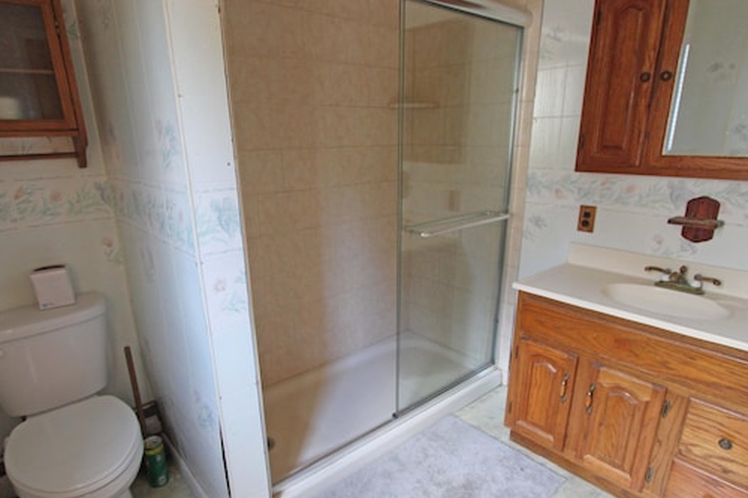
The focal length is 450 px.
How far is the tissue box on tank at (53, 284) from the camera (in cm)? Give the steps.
Edges: (47, 266), (58, 307)
Real span ≈ 15.5 cm
Apparent span = √((58 - 47)² + (307 - 266)²) = 42 px
Distance = focal length · real span / apparent span = 450 · 15.5 / 42 = 166.1 cm
